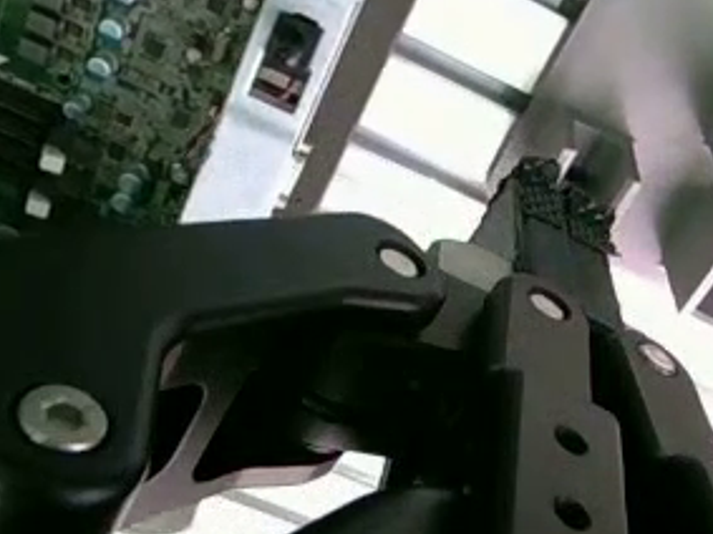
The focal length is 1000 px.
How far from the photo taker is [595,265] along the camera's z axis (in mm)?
146

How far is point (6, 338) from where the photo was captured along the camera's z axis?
3.18 inches

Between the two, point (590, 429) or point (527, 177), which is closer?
point (590, 429)

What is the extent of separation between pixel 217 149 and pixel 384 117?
18.0 centimetres

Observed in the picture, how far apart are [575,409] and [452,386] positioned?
0.060 feet

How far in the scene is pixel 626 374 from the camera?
11.8cm

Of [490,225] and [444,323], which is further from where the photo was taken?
[490,225]

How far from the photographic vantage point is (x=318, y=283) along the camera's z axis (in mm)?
105

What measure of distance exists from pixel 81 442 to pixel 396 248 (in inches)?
2.10

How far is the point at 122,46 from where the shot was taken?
0.361m

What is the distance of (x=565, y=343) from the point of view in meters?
0.110

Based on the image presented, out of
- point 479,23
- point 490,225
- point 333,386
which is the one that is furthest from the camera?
point 479,23

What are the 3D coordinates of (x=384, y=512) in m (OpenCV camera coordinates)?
(0.002, 0.021, 0.084)

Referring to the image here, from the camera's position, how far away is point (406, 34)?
0.367m

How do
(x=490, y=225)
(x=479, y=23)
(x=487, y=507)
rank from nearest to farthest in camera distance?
(x=487, y=507)
(x=490, y=225)
(x=479, y=23)

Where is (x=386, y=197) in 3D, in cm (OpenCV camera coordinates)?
(1.3, -2.7, 40.2)

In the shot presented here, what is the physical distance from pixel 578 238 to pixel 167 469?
0.079m

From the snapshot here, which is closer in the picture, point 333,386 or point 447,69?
point 333,386

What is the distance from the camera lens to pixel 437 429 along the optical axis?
0.362ft

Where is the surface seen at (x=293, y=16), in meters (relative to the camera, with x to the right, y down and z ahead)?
(-0.012, -0.048, 0.195)

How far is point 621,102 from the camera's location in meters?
0.363

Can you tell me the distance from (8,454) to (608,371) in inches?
2.92

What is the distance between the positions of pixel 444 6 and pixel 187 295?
28.6cm
